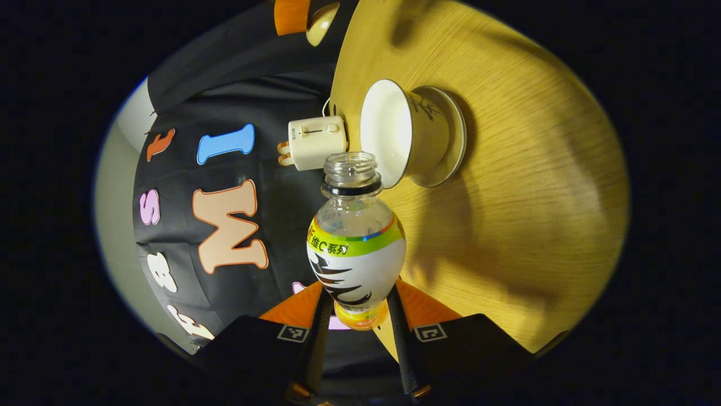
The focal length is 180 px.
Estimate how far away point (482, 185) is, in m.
0.101
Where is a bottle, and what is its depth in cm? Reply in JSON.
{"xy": [356, 234], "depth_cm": 8.0}
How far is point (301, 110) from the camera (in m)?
0.623
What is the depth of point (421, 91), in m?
0.109
